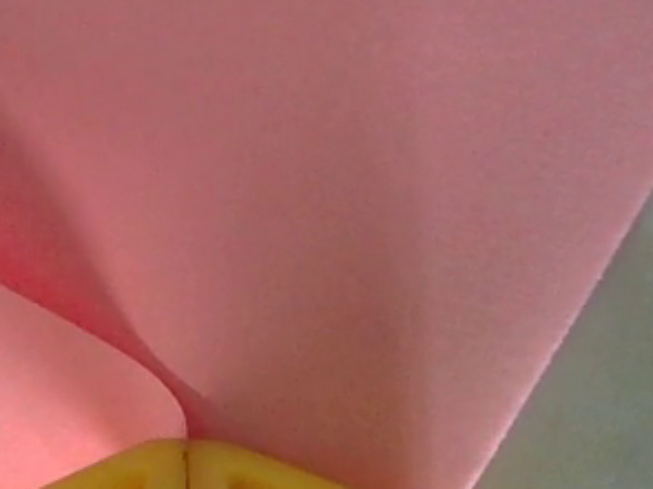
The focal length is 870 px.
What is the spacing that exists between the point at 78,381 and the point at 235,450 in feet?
0.072

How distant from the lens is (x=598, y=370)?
7.9cm

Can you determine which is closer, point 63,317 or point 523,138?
point 523,138

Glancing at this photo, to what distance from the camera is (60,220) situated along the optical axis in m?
0.096

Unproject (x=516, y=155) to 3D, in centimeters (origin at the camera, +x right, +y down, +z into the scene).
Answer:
(1.6, -0.8, 7.8)

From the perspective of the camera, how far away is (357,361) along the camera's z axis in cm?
8.6

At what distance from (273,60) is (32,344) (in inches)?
1.77

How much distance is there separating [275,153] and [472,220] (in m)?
0.019

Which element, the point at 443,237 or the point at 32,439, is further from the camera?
the point at 32,439

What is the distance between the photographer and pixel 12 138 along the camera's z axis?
0.317 feet

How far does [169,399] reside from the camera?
0.094m

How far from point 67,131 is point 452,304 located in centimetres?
4.5

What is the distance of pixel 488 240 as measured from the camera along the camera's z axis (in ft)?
0.263

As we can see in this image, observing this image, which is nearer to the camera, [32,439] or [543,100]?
[543,100]

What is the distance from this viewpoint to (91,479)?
0.263 ft

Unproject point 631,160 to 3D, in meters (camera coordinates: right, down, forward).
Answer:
(0.024, -0.007, 0.075)

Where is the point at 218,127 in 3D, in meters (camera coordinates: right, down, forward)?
(-0.011, -0.012, 0.087)

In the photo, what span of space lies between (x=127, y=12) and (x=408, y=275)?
0.039 m

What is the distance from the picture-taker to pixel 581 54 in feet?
0.244

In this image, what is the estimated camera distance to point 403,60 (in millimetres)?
79
